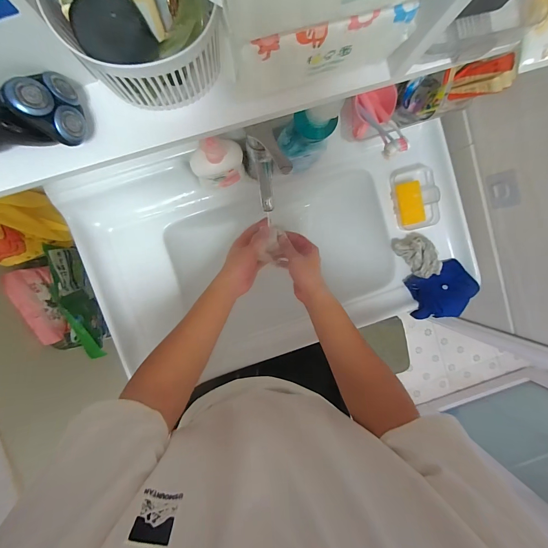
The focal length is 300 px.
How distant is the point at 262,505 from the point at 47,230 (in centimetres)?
62.1

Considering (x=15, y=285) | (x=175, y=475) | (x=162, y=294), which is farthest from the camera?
(x=15, y=285)

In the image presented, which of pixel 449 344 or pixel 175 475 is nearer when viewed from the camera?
pixel 175 475

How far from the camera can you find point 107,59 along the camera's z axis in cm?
23.3

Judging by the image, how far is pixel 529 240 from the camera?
1.818 feet

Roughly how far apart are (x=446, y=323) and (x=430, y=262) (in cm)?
33.2

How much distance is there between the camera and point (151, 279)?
647 millimetres

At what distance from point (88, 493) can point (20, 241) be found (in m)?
0.520

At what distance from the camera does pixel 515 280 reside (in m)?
0.616

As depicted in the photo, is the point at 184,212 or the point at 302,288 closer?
the point at 302,288

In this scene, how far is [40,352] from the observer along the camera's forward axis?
73.4 cm

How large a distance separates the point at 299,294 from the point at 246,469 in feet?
0.977

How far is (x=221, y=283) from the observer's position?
0.509 m

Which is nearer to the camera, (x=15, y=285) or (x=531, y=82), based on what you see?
(x=531, y=82)

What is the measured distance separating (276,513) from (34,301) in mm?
840

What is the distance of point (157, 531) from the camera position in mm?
233

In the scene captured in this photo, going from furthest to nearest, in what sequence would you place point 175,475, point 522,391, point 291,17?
point 522,391
point 175,475
point 291,17

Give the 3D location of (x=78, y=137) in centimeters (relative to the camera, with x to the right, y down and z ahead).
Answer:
(-17.2, -12.0, 26.3)

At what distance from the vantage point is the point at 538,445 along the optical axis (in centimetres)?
114.6

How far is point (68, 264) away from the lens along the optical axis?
26.31 inches

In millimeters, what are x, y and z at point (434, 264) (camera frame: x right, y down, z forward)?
(342, -20, 638)

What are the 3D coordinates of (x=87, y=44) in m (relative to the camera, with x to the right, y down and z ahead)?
(-0.137, -0.168, 0.219)

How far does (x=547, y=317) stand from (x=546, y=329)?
1.16 inches
